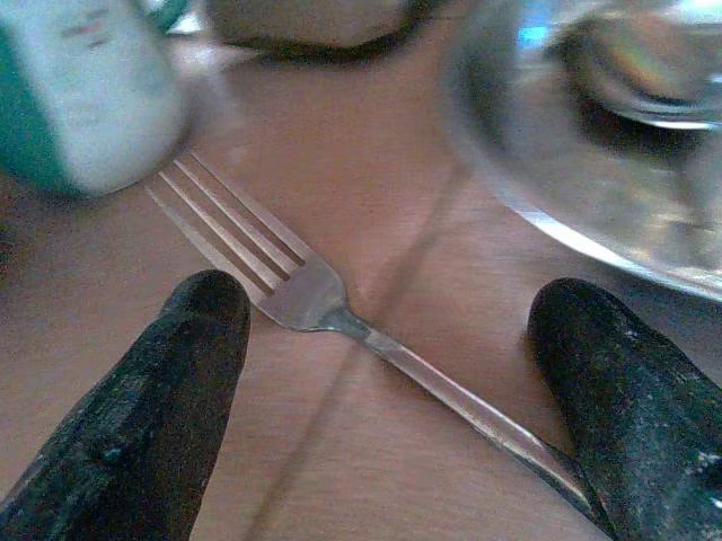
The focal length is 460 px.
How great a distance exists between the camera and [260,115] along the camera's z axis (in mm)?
179

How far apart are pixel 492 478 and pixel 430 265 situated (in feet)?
0.18

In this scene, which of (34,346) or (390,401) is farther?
(34,346)

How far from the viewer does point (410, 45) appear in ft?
0.60

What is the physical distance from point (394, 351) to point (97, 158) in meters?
0.12

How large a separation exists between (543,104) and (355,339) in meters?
0.09

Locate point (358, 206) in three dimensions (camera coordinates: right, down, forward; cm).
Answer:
(-0.2, -2.0, 13.9)

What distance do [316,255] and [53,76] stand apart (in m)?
0.09

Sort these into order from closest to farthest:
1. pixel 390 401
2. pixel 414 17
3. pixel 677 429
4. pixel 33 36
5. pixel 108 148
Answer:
pixel 677 429
pixel 390 401
pixel 33 36
pixel 108 148
pixel 414 17

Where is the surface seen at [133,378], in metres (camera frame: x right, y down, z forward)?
(-0.033, 0.015, 0.065)

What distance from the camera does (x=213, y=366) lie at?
7.9cm

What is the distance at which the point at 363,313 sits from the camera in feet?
0.39

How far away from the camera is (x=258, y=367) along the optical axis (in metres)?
0.12

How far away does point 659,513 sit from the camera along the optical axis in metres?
0.06

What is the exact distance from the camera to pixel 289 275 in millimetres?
129

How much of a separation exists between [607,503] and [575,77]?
11.6 cm

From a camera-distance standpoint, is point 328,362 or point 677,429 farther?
point 328,362

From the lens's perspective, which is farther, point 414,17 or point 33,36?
point 414,17

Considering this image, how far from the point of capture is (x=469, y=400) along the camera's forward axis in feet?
0.32

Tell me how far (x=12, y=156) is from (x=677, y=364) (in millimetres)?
186

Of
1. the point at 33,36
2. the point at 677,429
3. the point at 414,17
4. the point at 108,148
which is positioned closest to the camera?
the point at 677,429

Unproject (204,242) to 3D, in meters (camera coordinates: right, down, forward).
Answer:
(-0.051, -0.009, 0.144)

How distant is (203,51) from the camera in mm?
217
